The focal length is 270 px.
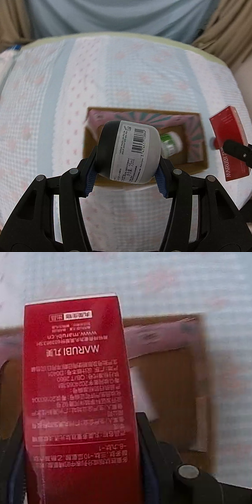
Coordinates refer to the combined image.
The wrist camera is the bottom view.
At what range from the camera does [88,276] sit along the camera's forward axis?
1.288ft

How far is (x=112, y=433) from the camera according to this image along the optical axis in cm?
9.3

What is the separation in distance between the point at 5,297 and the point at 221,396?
0.372 m

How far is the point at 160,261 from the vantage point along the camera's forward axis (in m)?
0.375

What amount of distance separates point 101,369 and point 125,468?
3.6cm

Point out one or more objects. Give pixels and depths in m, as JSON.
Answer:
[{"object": "red MARUBI carton", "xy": [81, 424], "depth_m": 0.092}]

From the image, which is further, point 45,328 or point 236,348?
point 236,348

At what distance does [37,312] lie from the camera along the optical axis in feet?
0.331

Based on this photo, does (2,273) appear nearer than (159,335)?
No

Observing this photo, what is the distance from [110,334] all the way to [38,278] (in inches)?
14.40

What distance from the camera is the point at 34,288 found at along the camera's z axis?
0.407 m

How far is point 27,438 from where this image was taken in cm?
8.9

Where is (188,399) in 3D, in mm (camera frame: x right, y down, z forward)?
(80, 28, 342)

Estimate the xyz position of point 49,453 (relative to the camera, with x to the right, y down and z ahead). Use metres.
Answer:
(-0.025, 0.026, 0.089)

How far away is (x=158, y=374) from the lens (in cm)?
35.4

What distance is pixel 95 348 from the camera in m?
0.099

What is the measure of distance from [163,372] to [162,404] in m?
0.041

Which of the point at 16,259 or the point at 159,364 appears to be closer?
the point at 159,364
